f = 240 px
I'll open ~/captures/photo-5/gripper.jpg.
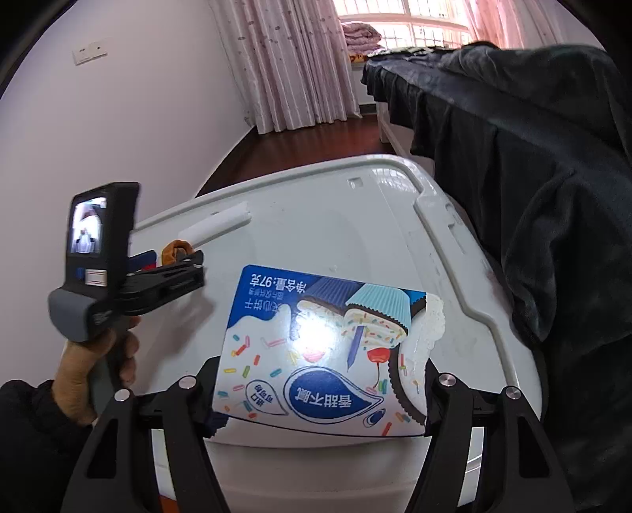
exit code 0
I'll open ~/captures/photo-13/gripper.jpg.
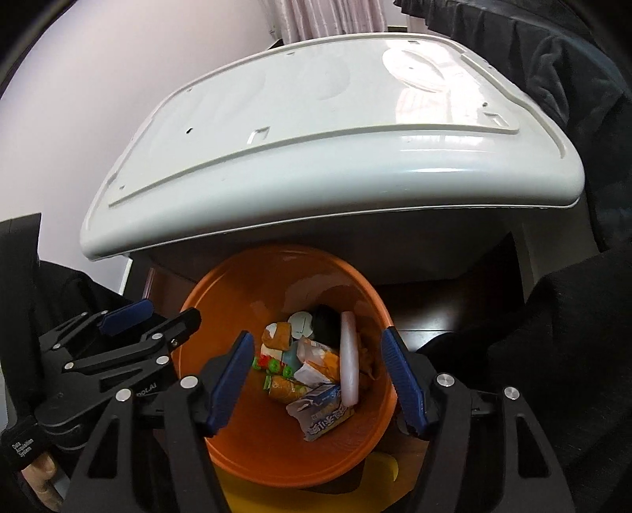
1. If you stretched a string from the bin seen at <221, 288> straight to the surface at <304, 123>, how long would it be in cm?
The bin seen at <221, 288> and the surface at <304, 123> sit about 19.3 cm from each other.
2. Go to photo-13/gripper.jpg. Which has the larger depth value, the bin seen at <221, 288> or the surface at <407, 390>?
From the camera's viewpoint, the farther of the bin seen at <221, 288> and the surface at <407, 390> is the bin seen at <221, 288>.
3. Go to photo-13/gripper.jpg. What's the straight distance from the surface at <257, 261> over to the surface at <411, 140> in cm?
The actual distance between the surface at <257, 261> and the surface at <411, 140> is close to 18.8 cm.
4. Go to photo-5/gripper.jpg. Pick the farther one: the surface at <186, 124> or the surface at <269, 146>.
Seen from the camera, of the surface at <186, 124> and the surface at <269, 146> the further one is the surface at <269, 146>.
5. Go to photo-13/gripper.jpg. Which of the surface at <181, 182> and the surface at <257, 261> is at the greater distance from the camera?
Between the surface at <257, 261> and the surface at <181, 182>, the one that lies farther from the camera is the surface at <257, 261>.
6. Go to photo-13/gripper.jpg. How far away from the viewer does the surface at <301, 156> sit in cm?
In camera coordinates, the surface at <301, 156> has a depth of 16.9 cm.
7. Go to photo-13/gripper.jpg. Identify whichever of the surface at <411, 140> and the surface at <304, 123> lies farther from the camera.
Of the two, the surface at <411, 140> and the surface at <304, 123>, the farther is the surface at <304, 123>.
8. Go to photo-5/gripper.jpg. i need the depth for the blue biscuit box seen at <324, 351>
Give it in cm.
The depth of the blue biscuit box seen at <324, 351> is 7.9 cm.
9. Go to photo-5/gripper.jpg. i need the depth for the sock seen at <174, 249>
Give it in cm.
From the lens, the sock seen at <174, 249> is about 26.7 cm away.
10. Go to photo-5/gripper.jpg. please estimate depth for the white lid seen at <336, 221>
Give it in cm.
The white lid seen at <336, 221> sits 28.4 cm from the camera.
